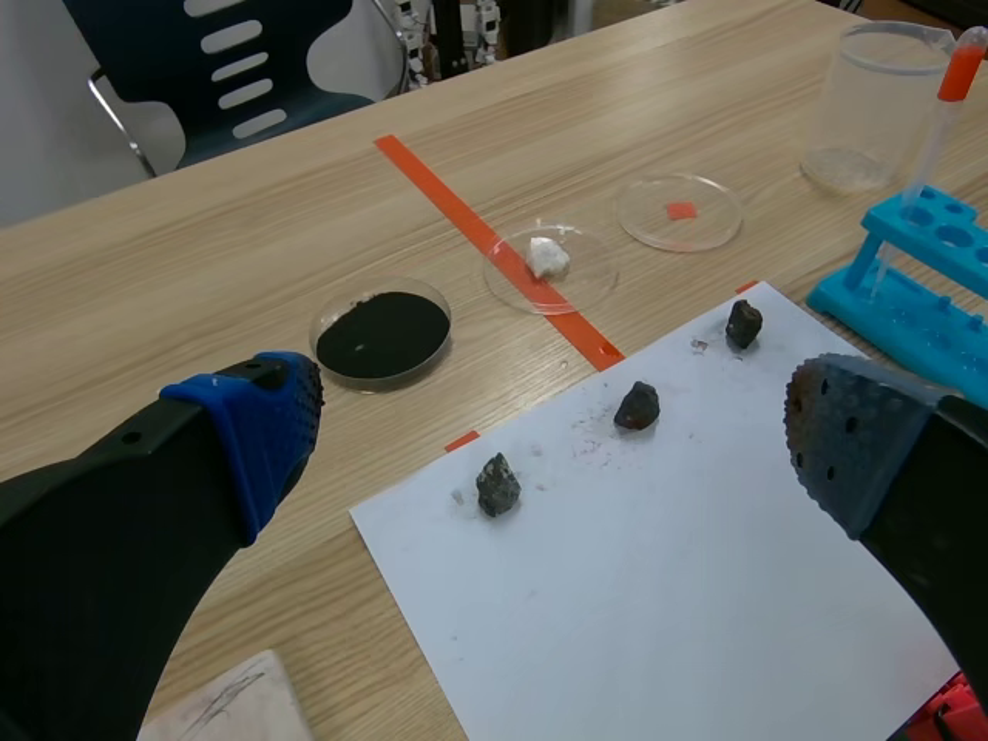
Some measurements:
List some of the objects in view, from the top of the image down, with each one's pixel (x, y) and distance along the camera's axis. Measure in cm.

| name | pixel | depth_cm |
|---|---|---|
| red plastic object | [965, 62] | 27.2 |
| dark blue chair | [233, 74] | 107.3 |
| clear plastic beaker | [882, 82] | 41.0 |
| test tube | [948, 93] | 28.7 |
| petri dish | [642, 206] | 46.1 |
| red plastic object | [675, 210] | 45.6 |
| white rock | [545, 258] | 40.9 |
| petri dish | [592, 277] | 41.4 |
| dark rock | [744, 324] | 35.7 |
| blue test tube rack | [916, 326] | 35.5 |
| orange tape strip | [573, 326] | 38.5 |
| black powder | [386, 334] | 38.5 |
| petri dish | [378, 334] | 38.5 |
| dark rock | [639, 408] | 32.3 |
| dark rock | [497, 488] | 29.4 |
| white paper sheet | [638, 553] | 28.9 |

